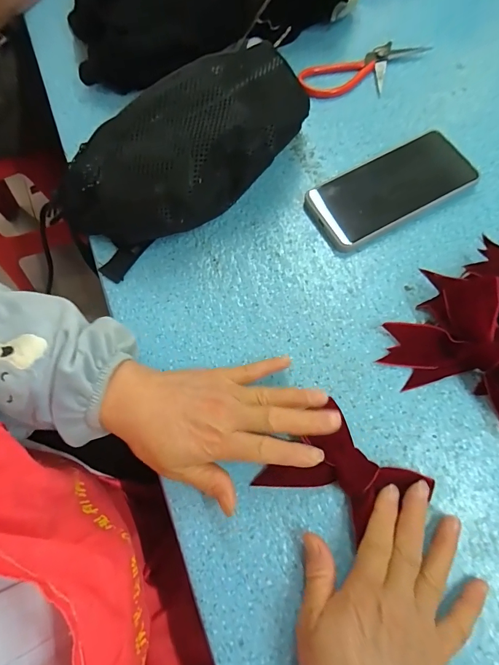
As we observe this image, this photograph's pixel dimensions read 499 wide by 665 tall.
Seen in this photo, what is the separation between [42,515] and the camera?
0.763 ft

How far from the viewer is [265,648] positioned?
0.855ft

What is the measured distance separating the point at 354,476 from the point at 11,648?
0.735ft

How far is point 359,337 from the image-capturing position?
337 millimetres

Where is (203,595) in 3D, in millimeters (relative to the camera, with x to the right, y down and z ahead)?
(-34, 193, 273)

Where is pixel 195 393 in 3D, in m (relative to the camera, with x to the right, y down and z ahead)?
(-0.041, 0.046, 0.286)

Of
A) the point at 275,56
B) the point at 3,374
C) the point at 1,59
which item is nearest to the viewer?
the point at 3,374

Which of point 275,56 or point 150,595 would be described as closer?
point 150,595

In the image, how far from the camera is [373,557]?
0.253m

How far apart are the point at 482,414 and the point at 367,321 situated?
0.119 m

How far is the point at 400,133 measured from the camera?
411mm

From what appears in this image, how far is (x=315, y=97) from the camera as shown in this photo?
431 millimetres

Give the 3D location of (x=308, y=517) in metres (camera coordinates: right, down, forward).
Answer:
(0.046, 0.143, 0.289)

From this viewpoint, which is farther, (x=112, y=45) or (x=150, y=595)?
(x=112, y=45)

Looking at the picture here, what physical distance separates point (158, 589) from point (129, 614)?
0.145 metres

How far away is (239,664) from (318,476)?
137 millimetres

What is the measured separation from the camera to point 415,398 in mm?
316

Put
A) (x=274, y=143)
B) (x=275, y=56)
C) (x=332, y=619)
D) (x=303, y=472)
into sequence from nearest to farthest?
(x=332, y=619) < (x=303, y=472) < (x=274, y=143) < (x=275, y=56)

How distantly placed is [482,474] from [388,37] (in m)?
0.494

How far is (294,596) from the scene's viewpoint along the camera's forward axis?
270mm

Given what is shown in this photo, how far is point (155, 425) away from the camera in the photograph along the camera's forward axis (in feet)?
0.878

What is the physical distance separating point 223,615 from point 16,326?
0.849 feet
